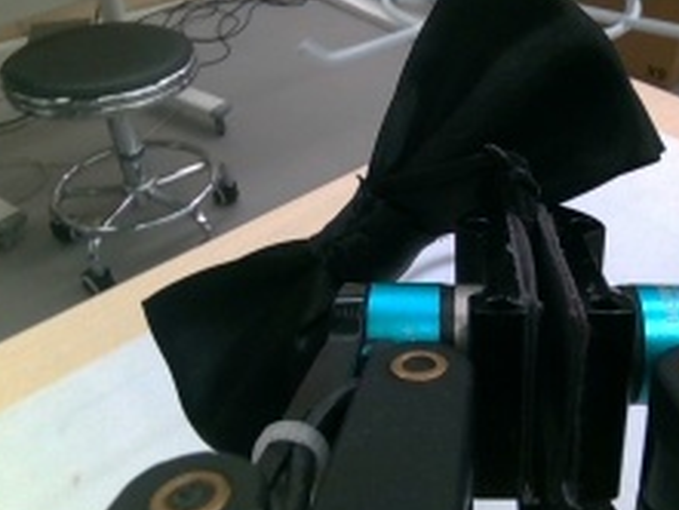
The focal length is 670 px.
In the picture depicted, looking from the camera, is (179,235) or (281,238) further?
(179,235)

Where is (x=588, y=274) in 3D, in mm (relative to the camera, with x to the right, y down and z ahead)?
(34, 3, 88)

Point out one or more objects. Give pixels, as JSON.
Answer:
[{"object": "black bow tie", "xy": [505, 93]}]

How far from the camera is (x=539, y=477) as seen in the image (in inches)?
3.32

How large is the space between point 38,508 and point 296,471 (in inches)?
12.35

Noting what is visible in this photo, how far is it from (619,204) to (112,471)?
0.37 m

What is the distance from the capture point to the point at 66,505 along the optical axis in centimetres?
33.3

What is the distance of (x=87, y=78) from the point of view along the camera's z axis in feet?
3.81

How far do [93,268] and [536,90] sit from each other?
133.5cm

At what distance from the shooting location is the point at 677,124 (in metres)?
0.59

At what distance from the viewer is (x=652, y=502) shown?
7.3 centimetres

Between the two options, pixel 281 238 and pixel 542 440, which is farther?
pixel 281 238

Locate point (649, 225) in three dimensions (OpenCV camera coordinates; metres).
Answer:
(0.223, -0.021, 0.450)

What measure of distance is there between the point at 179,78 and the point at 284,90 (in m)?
0.85

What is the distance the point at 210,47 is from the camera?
7.458ft

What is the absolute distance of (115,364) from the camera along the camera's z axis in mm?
396

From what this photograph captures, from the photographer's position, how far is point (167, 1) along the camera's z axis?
259.1cm

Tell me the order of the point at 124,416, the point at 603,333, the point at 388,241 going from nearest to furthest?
the point at 603,333 < the point at 388,241 < the point at 124,416
